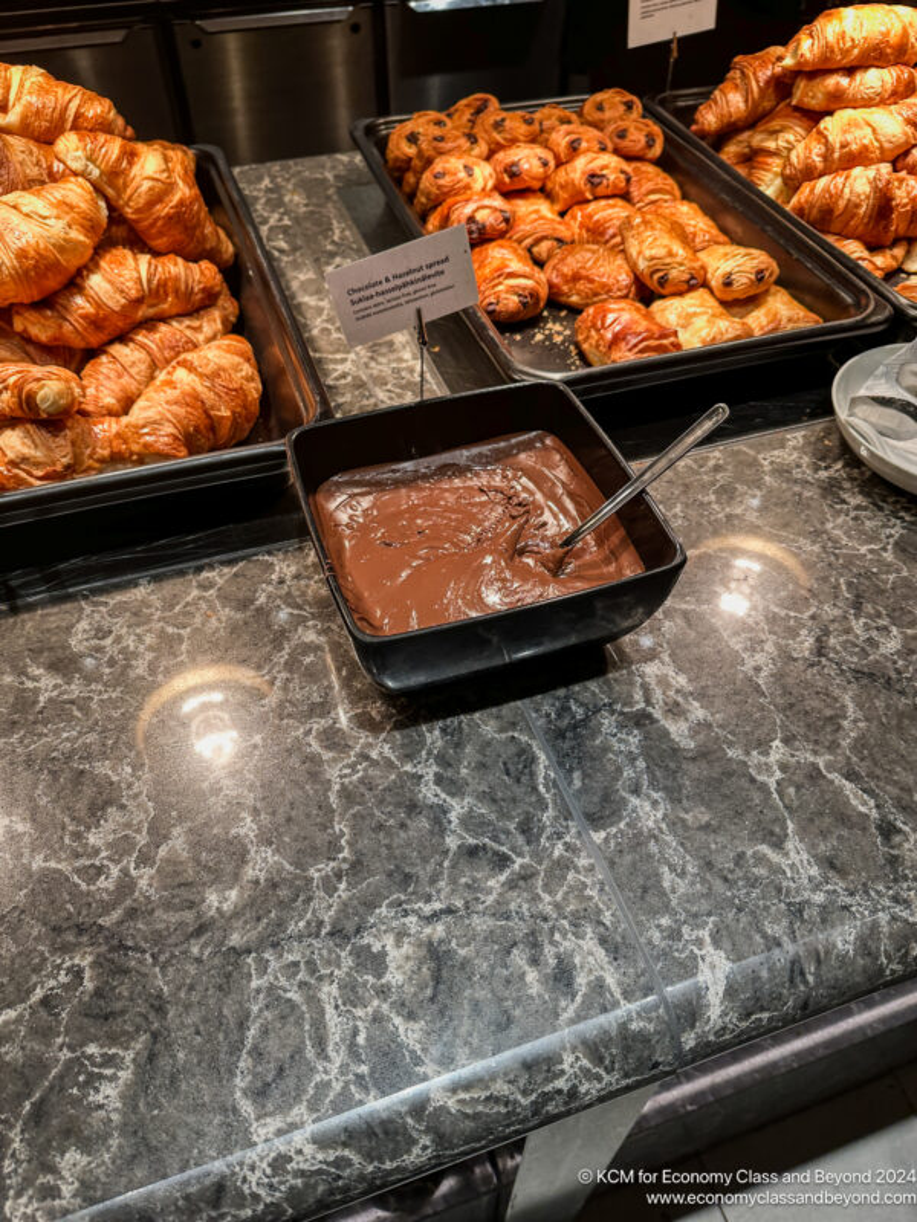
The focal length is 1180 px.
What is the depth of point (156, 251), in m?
0.85
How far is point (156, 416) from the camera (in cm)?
75.2
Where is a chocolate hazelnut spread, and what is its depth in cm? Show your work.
Position in the image: (466, 533)
Edges: (326, 546), (616, 518)
Size in pixels = sqrt((616 - 326)^2 + (546 - 518)^2) = 291 px
Physical size: about 16.5 cm
Depth = focal length * physical size / size in pixels = 1180 * 16.5 / 291 = 66.9 cm
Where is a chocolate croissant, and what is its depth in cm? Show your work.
Position in the image: (622, 333)
Edges: (576, 329), (677, 338)
Size in pixels = sqrt((677 - 576)^2 + (338 - 329)^2) = 101 px
Physical size: about 7.5 cm
Depth = focal length * physical size / size in pixels = 1180 * 7.5 / 101 = 87.6 cm
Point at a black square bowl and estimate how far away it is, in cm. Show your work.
Position in the image: (520, 620)
Edges: (297, 431), (651, 614)
Size in pixels = sqrt((651 - 297)^2 + (614 - 431)^2) = 399 px
Physical size: about 22.1 cm
Depth = focal length * physical size / size in pixels = 1180 * 22.1 / 399 = 65.4 cm
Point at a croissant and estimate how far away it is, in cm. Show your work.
Position in the image: (118, 298)
Edges: (14, 326), (217, 271)
Size in pixels = sqrt((217 - 14)^2 + (326 - 271)^2) = 210 px
Physical size: about 14.4 cm
Depth = focal length * physical size / size in pixels = 1180 * 14.4 / 210 = 80.9 cm
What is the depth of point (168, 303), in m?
0.83
